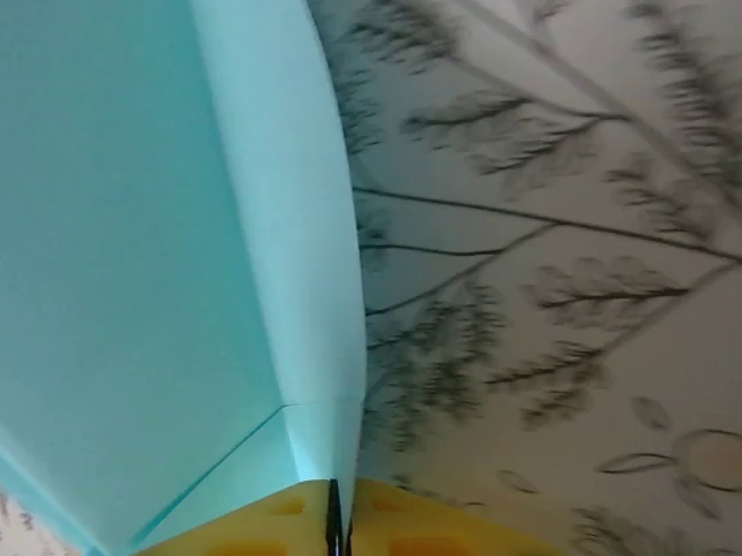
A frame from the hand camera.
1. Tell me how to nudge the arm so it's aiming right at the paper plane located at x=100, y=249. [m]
left: 0.037 m; up: 0.045 m
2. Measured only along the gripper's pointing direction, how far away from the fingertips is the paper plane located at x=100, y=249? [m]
approximately 0.009 m
